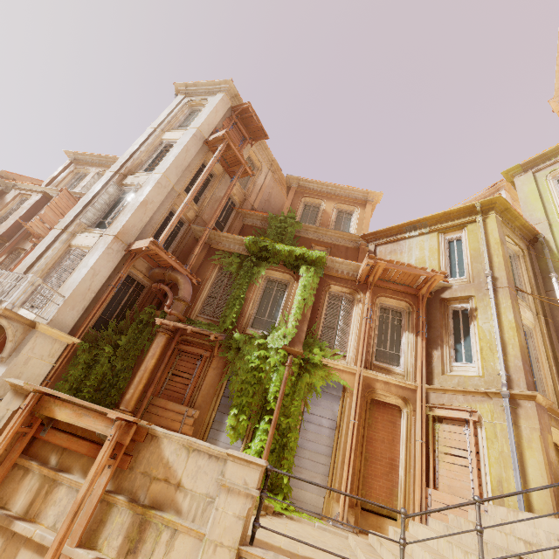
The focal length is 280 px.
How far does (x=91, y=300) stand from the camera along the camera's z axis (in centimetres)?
993

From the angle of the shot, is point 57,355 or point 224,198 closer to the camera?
point 57,355

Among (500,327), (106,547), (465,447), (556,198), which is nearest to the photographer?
(106,547)

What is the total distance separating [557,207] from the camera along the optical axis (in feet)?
45.0

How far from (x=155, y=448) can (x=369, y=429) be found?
771cm

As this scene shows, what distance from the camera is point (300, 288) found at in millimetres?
11867

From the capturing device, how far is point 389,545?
5.91m

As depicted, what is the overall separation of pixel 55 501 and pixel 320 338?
8834 millimetres

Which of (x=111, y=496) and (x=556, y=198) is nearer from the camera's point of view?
(x=111, y=496)

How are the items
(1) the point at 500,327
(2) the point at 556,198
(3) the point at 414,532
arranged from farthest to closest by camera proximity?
(2) the point at 556,198 > (1) the point at 500,327 > (3) the point at 414,532

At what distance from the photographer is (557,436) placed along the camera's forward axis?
867 cm

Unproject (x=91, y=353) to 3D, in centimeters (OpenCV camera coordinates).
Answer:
(-647, 254, 960)

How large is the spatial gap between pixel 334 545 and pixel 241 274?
9331mm

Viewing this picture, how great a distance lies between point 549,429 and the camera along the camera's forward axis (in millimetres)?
7941

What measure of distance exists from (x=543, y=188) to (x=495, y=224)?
230 inches

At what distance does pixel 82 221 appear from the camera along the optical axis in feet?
38.7

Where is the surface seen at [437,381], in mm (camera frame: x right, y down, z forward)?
(5733, 3700, 10164)

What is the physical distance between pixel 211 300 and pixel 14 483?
821 cm

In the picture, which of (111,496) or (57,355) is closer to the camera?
(111,496)

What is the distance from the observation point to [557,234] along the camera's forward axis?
513 inches

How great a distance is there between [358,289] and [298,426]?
610 cm

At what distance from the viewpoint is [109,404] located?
919cm

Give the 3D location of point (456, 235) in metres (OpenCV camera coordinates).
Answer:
(8.47, -2.11, 13.38)
